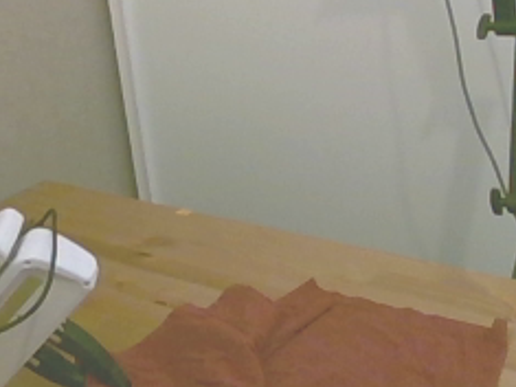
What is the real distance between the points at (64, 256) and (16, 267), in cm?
4.3
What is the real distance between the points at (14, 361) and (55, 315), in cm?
7.2
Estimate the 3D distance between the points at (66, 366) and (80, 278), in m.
0.118
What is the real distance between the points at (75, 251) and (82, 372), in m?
0.137
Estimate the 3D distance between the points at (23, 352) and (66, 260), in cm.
11.3
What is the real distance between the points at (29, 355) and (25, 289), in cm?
8.0
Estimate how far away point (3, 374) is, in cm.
82.0
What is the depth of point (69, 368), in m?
0.826
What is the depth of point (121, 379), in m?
0.823
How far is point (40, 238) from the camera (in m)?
0.774
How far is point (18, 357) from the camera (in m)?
0.809
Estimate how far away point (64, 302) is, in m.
0.778
